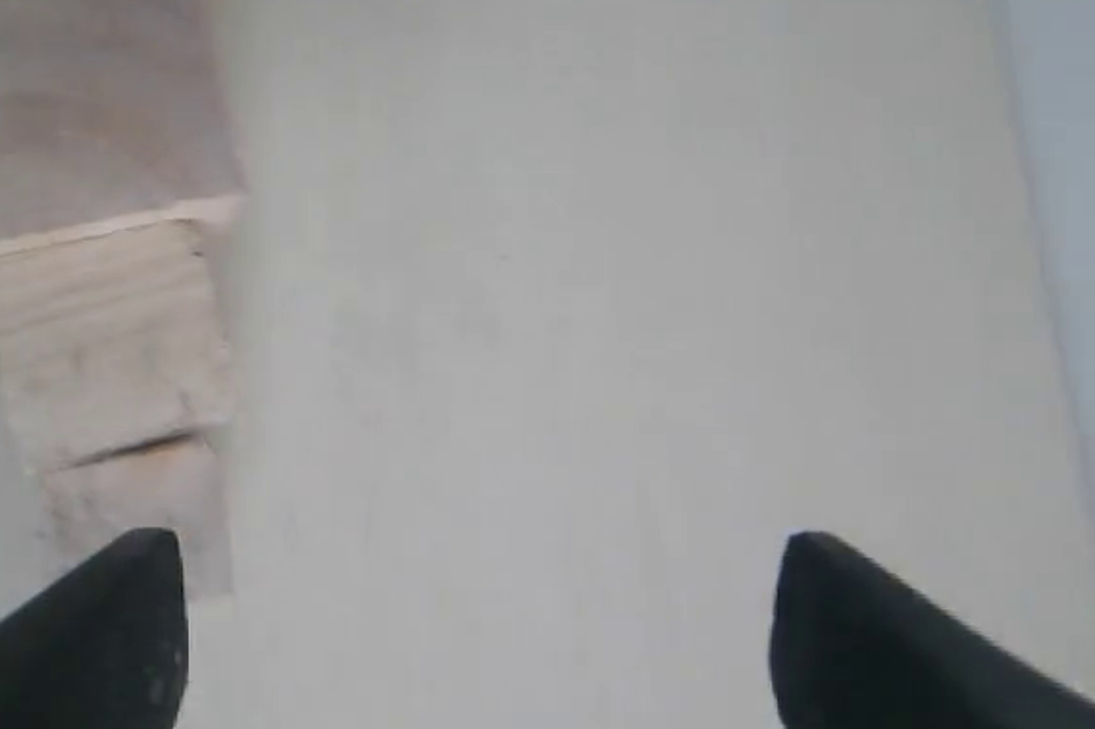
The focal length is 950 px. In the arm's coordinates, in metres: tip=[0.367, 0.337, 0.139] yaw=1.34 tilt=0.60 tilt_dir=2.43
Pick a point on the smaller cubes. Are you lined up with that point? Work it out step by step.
Smaller cubes: at (106, 343)
Spot straight below the gripper: (289, 532)
Error right in the picture ≈ -0.052 m
Error up in the picture ≈ 0.045 m
Picture right, in the arm's axes = (cos(yaw), sin(yaw)) = (cos(1.34), sin(1.34)) = (0.229, 0.973)
Picture up, in the arm's axes = (-sin(yaw), cos(yaw)) = (-0.973, 0.229)
Move = error right * picture right + error up * picture up = -0.052 * (0.229, 0.973) + 0.045 * (-0.973, 0.229) = (-0.056, -0.040) m
New position = tip + move = (0.367, 0.337) + (-0.056, -0.040) = (0.311, 0.297) m
Length of the move = sqrt((-0.056)^2 + (-0.040)^2) = 0.069 m
Lined up (within 0.02 m)? 0.069 >= 0.02, so no
